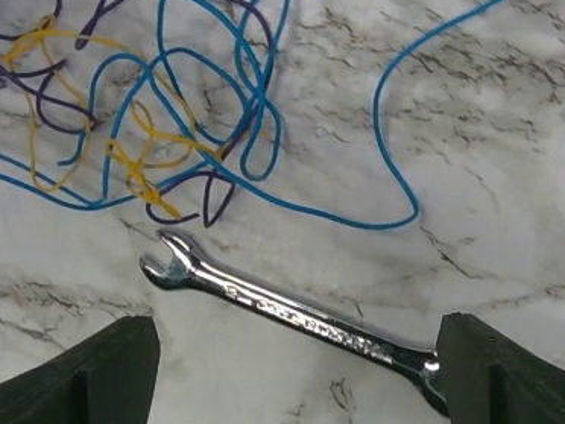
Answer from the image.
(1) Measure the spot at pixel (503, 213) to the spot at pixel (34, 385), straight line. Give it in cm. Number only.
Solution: 16.1
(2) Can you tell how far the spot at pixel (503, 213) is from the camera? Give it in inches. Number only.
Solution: 8.0
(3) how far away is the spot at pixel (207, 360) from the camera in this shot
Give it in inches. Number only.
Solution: 9.8
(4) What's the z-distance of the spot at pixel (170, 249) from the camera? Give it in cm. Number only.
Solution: 24.8
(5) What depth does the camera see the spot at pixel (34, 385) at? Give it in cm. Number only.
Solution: 9.7
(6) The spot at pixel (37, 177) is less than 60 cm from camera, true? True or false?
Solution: True
